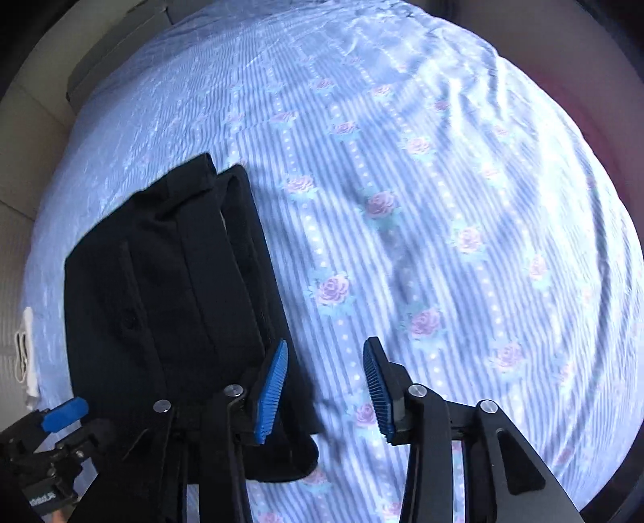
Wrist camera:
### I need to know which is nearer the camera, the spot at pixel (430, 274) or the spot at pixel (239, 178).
the spot at pixel (430, 274)

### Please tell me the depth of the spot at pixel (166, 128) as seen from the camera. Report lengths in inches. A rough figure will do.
10 inches

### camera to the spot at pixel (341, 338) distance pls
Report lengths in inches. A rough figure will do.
6 inches

